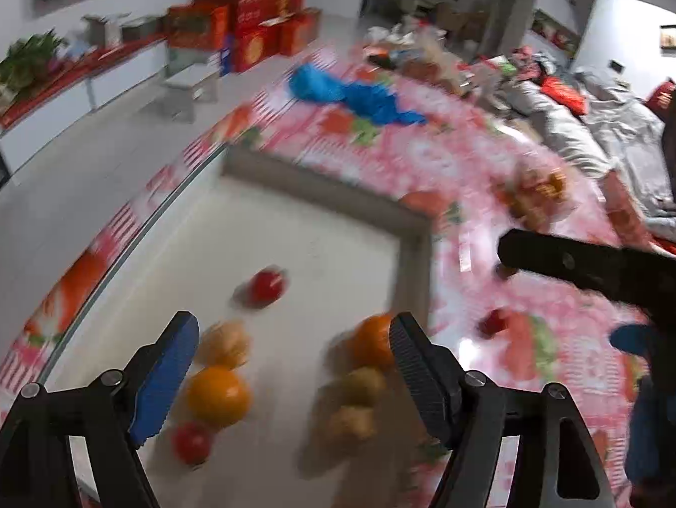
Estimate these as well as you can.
What would you say the width of the small red fruit located at (269, 283) is?
[A] 29 mm
[B] 14 mm
[C] 61 mm
A

Give me the direct distance from the tomato located at (191, 437) to the large orange located at (219, 398).
[A] 101 mm
[B] 29 mm
[C] 54 mm
B

Which has the larger depth value, the small red fruit located at (269, 283) or the white tray?
[A] the small red fruit
[B] the white tray
B

How far from the camera would you say the large orange located at (219, 398) is?
[A] 617 mm
[B] 141 mm
[C] 295 mm
[D] 67 mm
B

Tell me the distance between the camera and the tomato located at (191, 437).
[A] 63 mm
[B] 132 mm
[C] 30 mm
[D] 14 mm
B

